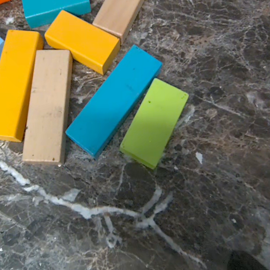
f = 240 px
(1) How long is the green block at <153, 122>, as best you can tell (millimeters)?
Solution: 62
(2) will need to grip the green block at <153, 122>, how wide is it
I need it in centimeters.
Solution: 3.0
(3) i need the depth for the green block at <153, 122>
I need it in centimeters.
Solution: 18.2
